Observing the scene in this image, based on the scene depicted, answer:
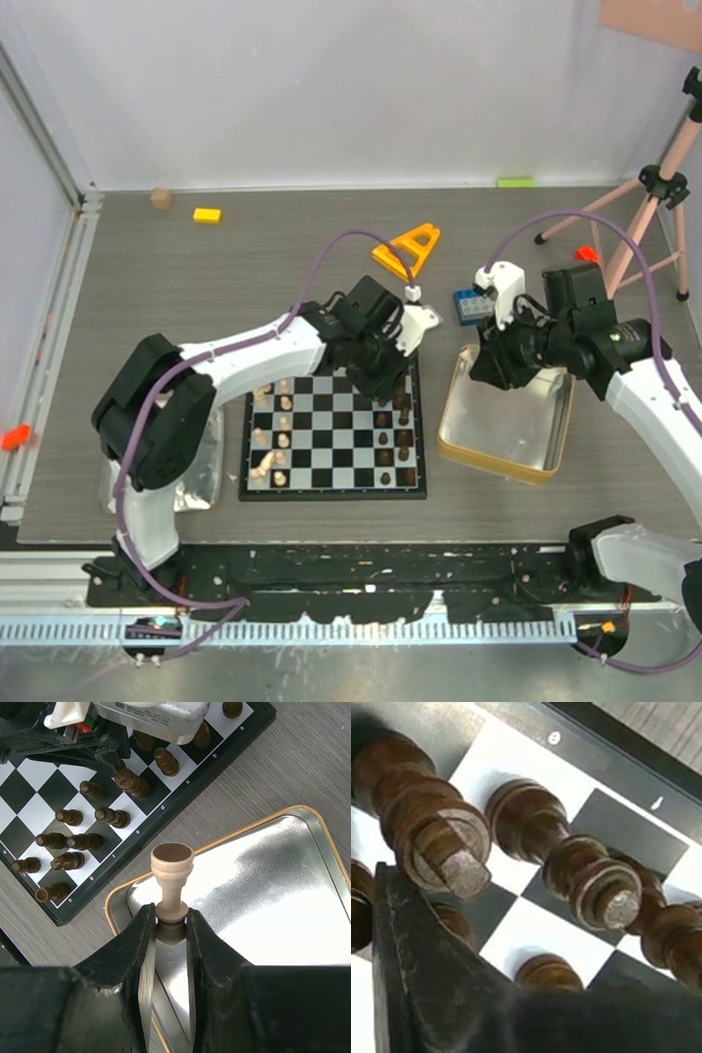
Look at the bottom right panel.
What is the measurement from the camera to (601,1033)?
3.6 cm

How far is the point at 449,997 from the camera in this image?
0.273 feet

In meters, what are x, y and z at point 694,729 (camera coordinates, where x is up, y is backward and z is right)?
(0.039, -0.206, 0.042)

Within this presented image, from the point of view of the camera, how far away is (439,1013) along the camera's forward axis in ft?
0.255

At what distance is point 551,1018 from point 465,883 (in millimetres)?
88

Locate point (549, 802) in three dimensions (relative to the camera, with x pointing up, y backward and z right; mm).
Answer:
(16, -170, 5)

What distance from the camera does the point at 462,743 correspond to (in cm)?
16.7

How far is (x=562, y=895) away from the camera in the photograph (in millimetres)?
150

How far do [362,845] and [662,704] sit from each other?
85 millimetres

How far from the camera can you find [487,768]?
0.172 m

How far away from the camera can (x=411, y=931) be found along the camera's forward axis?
10.5 centimetres

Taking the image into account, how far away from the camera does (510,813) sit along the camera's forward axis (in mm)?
170

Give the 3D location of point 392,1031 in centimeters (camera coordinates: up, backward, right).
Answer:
(-1.5, -7.6, -1.3)

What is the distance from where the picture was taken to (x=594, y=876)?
0.460 feet
